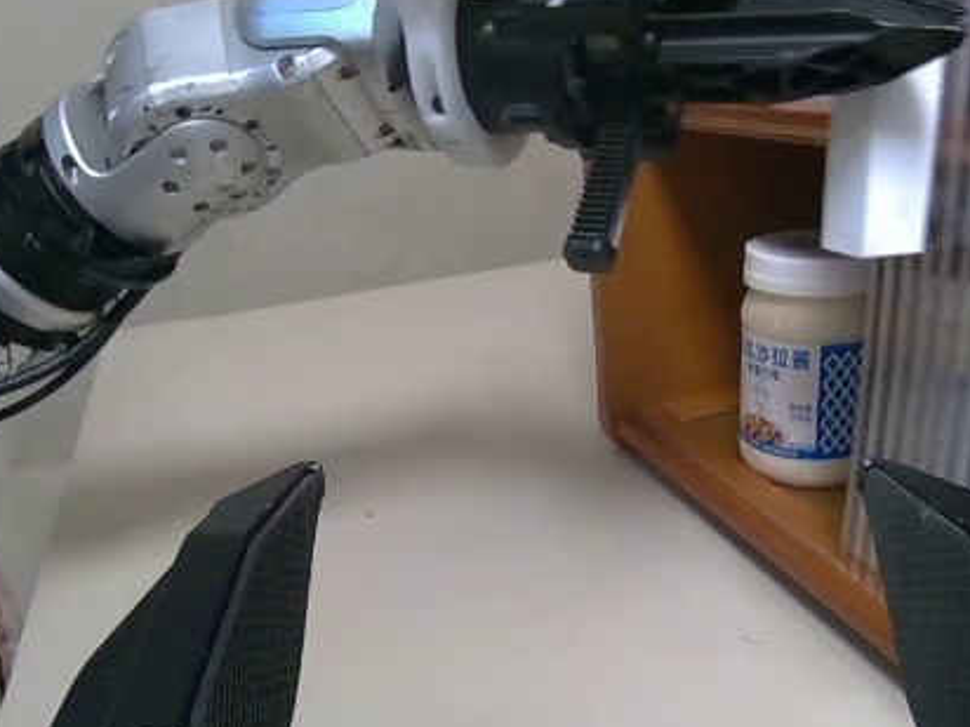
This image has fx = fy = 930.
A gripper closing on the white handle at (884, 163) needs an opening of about 2.6 cm.
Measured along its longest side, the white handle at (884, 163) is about 4.1 cm.
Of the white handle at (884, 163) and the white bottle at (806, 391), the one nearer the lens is the white handle.
